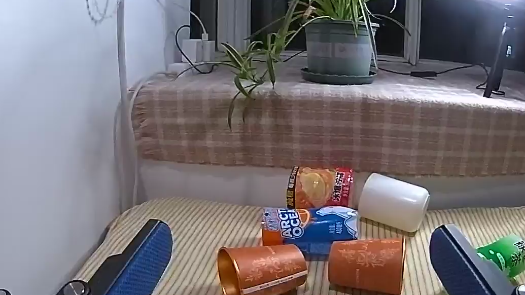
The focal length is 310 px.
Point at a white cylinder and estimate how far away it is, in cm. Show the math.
Location: (393, 203)
Endpoints: (386, 224), (400, 180)
Span in pixels = √((400 − 386)² + (224 − 180)²) = 46 px
Actual span ≈ 6.8 cm
Depth = focal length × actual span ÷ span in pixels = 310 × 6.8 ÷ 46 = 45.8 cm
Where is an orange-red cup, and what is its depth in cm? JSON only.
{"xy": [255, 276], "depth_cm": 28.6}
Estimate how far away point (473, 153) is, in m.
0.478
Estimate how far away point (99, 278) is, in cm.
6.8
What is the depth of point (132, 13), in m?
0.489
